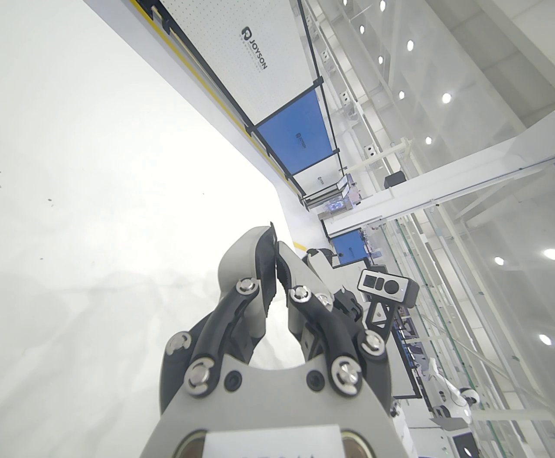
Guess how far the spot at pixel 164,196 is from the lens. Use feet. Leave out the unit.
0.8
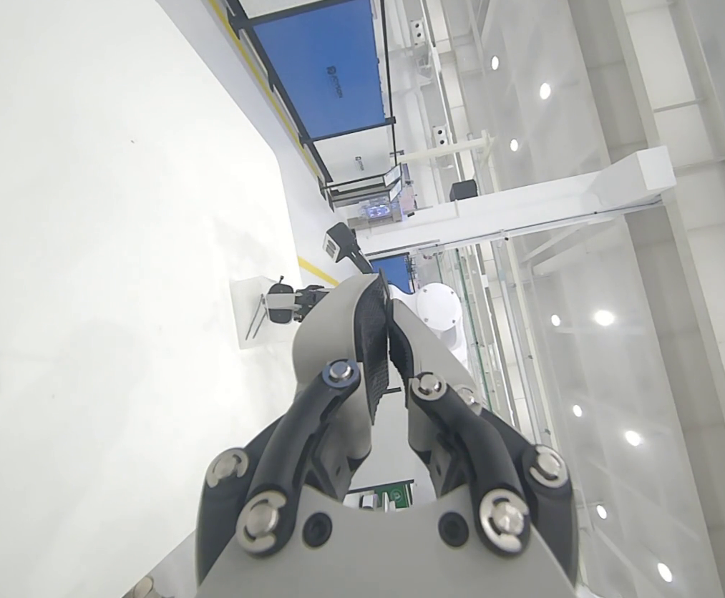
Guess how far the spot at pixel 669,378 is from the lens. Use feet. Leave out the unit.
8.6
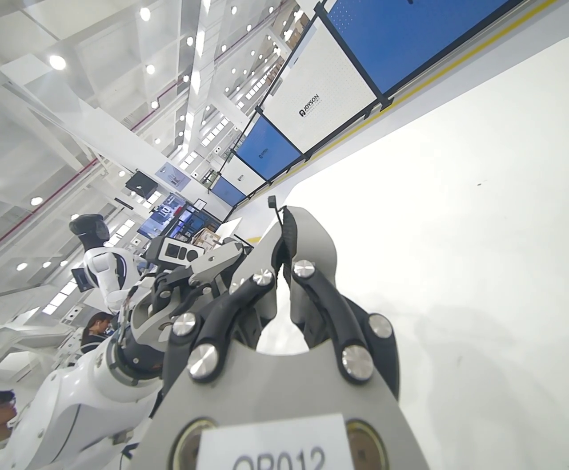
Guess how far the spot at pixel 193,72 is from the lens. Use feet. Leave out the unit.
14.8
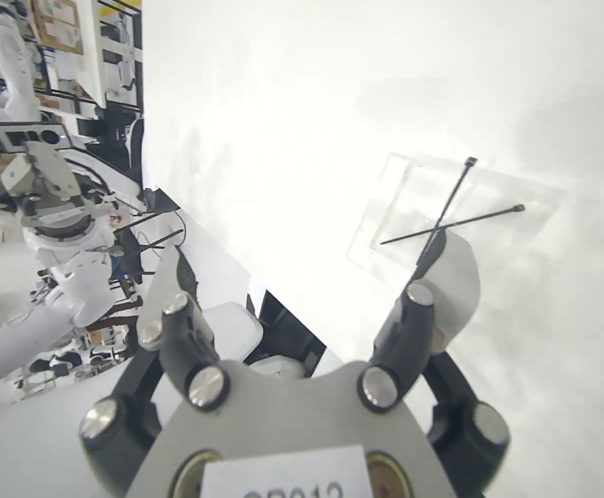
Guess how far the spot at pixel 65,229 is from the lens. Use feet. Leave out the unit.
1.1
